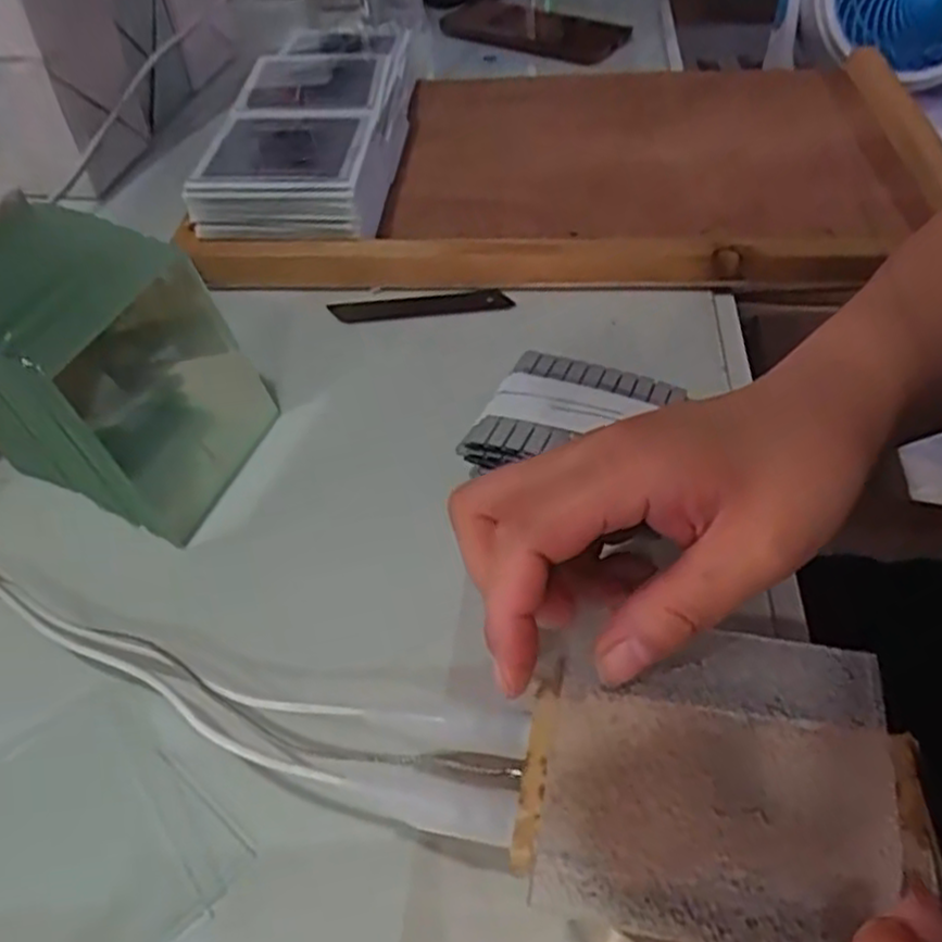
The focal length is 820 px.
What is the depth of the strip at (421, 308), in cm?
46.9
